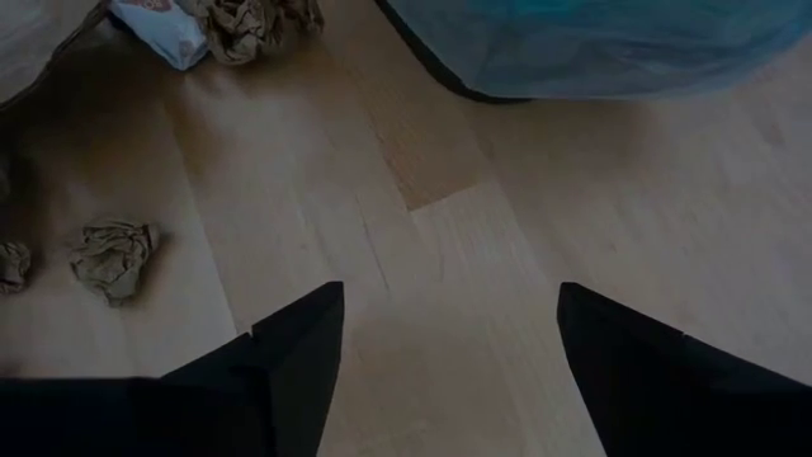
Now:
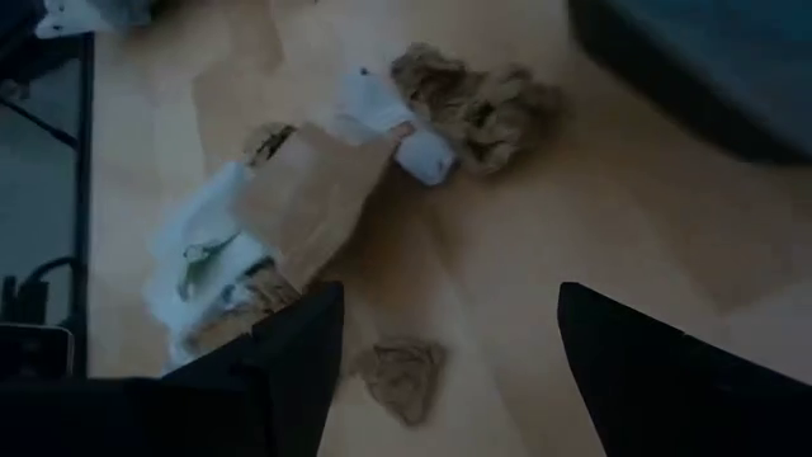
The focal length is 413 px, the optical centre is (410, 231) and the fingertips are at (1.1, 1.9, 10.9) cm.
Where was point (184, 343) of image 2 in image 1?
out of view
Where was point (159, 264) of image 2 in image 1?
out of view
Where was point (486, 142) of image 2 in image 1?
[233, 29]
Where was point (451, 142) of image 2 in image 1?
[199, 24]
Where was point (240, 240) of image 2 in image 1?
out of view
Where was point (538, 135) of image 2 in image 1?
[297, 44]
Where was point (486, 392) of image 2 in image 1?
[209, 284]
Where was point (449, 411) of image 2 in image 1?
[165, 298]
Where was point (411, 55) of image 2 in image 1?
out of view
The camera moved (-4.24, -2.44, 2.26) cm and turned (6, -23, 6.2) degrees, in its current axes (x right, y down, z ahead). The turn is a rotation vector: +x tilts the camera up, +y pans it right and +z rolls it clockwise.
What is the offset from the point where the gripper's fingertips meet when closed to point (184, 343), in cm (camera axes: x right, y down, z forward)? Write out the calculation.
In image 1: out of view, so can't triangulate
Depth ≈ 21.8 cm
Right of the camera ≈ -12.1 cm
Down from the camera ≈ 6.0 cm
From the fingertips = (right, down, depth) - fingertips = (-12.1, 6.0, 21.8) - (1.1, 1.9, 10.9) = (-13.2, 4.1, 10.9) cm
Would the fingertips close on that exact spot? no
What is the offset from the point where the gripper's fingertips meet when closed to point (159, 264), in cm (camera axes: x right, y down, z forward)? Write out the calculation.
In image 1: out of view, so can't triangulate
Depth ≈ 26.6 cm
Right of the camera ≈ -16.4 cm
Down from the camera ≈ 2.2 cm
From the fingertips = (right, down, depth) - fingertips = (-16.4, 2.2, 26.6) - (1.1, 1.9, 10.9) = (-17.5, 0.3, 15.7) cm
Would the fingertips close on that exact spot? no
